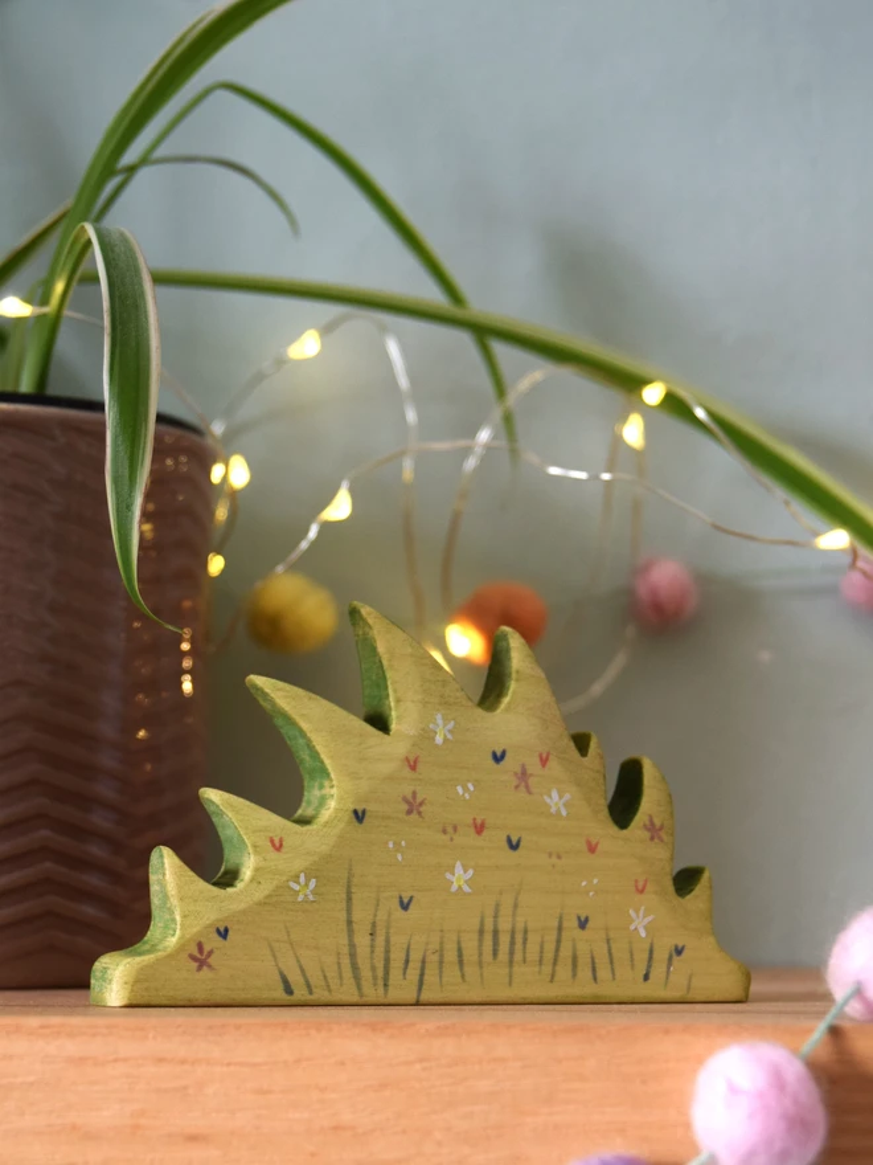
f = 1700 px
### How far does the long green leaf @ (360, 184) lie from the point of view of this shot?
roughly 45.0cm

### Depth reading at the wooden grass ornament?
roughly 35.8cm

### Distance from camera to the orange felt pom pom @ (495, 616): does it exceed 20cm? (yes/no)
yes

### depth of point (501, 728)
roughly 36.7cm

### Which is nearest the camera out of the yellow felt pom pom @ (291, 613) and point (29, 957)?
point (29, 957)

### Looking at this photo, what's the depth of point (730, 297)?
roughly 48.1cm

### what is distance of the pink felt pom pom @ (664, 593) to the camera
roughly 46.0cm

